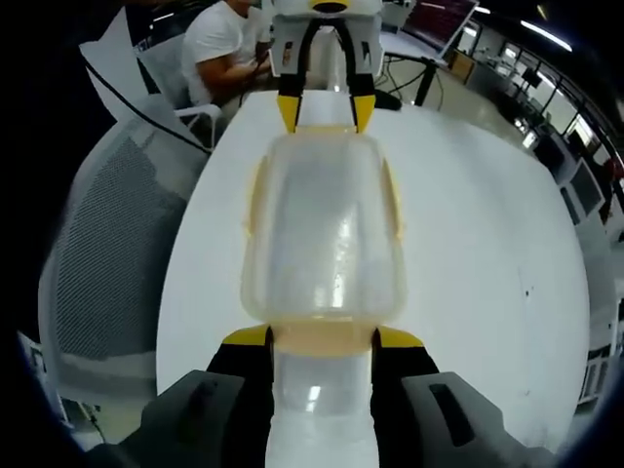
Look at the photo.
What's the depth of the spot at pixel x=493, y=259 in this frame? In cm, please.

~24.4 centimeters

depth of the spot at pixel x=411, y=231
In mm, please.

~258 millimeters

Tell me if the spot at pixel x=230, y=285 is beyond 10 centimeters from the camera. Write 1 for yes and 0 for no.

1

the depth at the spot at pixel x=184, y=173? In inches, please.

~11.0 inches

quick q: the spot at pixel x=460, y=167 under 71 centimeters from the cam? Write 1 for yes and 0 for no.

1

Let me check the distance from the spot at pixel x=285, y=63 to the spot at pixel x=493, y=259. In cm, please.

~38.0 centimeters

